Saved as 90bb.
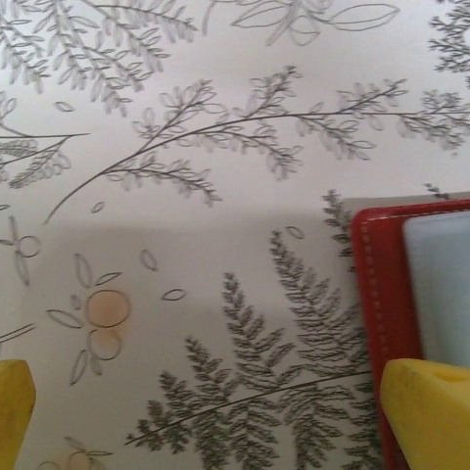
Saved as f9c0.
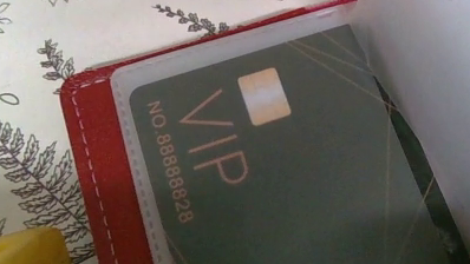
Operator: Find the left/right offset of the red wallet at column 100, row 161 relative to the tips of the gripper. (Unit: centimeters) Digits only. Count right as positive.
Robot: -4.2
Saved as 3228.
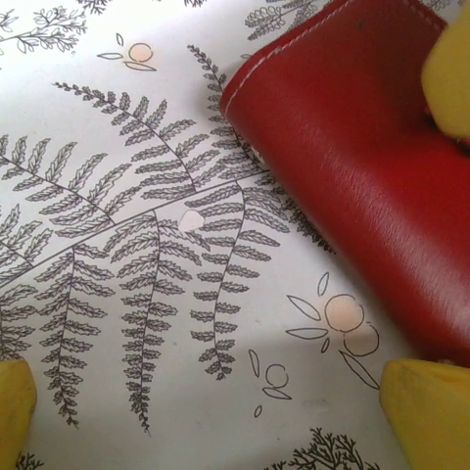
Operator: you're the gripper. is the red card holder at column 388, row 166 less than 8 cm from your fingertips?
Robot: Yes
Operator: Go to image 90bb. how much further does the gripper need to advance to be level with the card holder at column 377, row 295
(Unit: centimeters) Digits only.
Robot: 1.7
